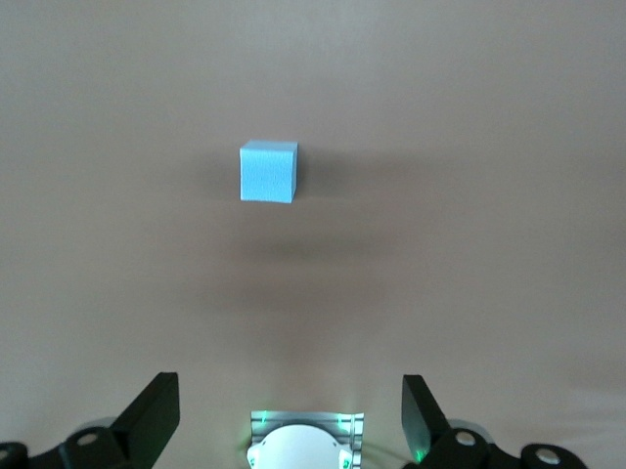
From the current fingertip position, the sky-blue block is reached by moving 4.1 centimeters to the left, 12.3 centimeters up and 25.0 centimeters forward.
